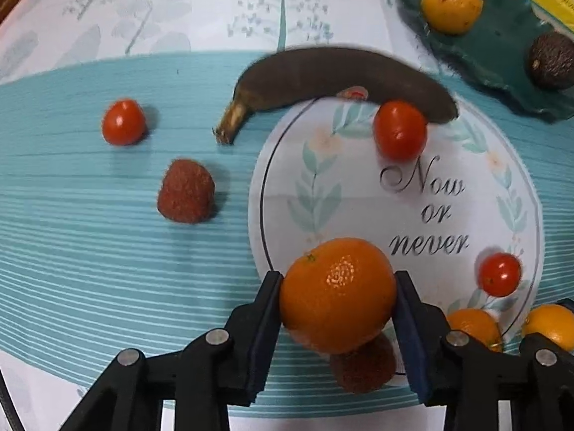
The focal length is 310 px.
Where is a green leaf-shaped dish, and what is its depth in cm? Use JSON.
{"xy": [493, 53], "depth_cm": 24.1}
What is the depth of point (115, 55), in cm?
17.8
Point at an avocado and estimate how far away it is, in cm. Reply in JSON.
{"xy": [553, 55], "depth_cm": 20.5}
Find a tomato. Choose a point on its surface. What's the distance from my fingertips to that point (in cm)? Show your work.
Where the fingertips would meet: at (331, 282), depth ≈ 13.1 cm
Tomato: at (399, 125), depth ≈ 16.3 cm
Ahead = object depth - fingertip depth = 16.3 - 13.1 = 3.2 cm
Right of the fingertips ≈ 3.7 cm
Down from the fingertips ≈ -7.8 cm
Total distance = √(ahead² + right² + down²) = √(3.2² + 3.7² + (-7.8)²) = 9.2 cm
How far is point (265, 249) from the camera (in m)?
0.153
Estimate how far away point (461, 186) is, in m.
0.187
